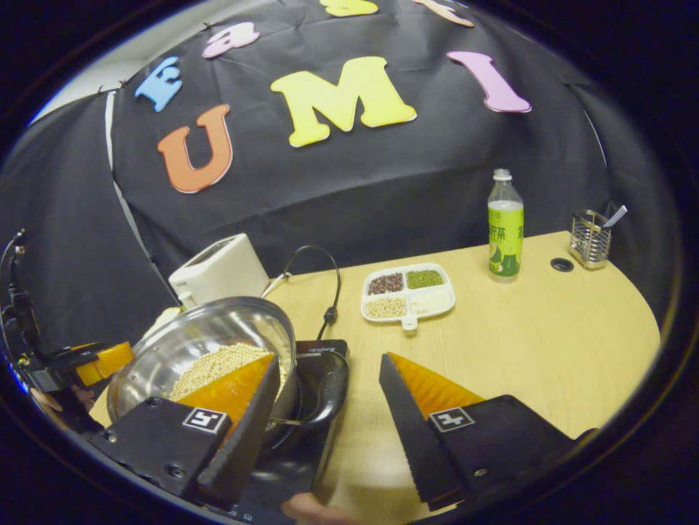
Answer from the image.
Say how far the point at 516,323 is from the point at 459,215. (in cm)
Close to 40.8 cm.
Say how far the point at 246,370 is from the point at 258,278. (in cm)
Close to 46.9 cm.
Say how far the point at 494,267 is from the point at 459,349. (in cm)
Close to 19.4 cm.
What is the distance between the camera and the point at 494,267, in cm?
The camera is 36.8 cm from the point at 494,267.
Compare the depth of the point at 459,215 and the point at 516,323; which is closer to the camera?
The point at 516,323 is the nearer one.
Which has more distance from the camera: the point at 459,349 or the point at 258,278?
The point at 258,278 sits farther back.
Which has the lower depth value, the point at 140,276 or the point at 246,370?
The point at 246,370 is in front.
